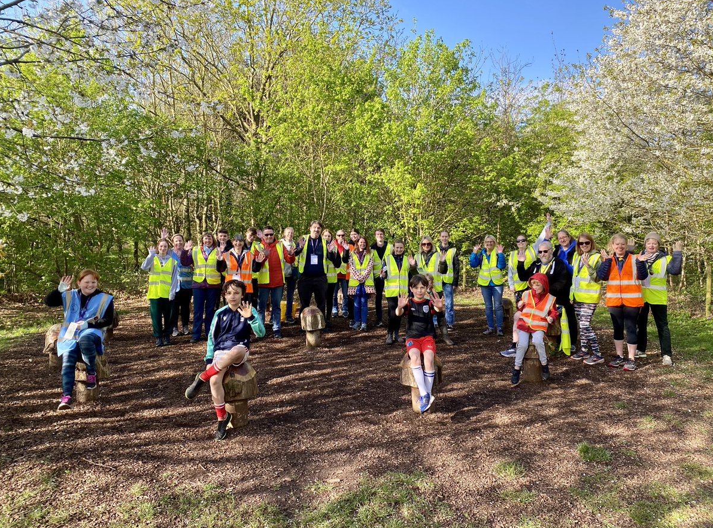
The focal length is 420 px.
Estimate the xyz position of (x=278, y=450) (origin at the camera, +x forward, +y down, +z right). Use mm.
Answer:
(3819, 1700, -710)

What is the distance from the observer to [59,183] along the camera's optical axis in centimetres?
838

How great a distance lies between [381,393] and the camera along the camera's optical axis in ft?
17.0

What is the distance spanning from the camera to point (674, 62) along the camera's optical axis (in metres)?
8.68

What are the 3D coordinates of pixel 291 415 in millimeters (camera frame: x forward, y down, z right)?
(4580, 1658, -714)

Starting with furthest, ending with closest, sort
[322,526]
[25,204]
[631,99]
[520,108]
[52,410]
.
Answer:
[520,108] → [631,99] → [25,204] → [52,410] → [322,526]

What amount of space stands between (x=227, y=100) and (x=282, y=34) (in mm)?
2828

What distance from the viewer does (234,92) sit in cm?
1400

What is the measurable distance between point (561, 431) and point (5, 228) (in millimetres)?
10562

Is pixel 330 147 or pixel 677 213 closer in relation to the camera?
pixel 677 213

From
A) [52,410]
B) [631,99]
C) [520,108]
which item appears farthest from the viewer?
[520,108]

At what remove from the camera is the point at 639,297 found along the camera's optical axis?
5.82 meters

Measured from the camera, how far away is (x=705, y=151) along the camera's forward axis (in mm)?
8114

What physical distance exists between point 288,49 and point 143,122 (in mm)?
5855

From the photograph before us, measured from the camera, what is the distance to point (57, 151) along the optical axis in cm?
927

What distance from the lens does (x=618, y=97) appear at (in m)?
10.8

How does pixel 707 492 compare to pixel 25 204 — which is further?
pixel 25 204

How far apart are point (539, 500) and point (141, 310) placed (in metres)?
10.0

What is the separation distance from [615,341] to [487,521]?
449 centimetres

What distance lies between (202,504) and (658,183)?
10672 millimetres

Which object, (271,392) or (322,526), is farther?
(271,392)

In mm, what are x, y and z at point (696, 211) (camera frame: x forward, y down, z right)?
(8612, -1073, 7004)

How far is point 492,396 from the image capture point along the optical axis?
16.7ft
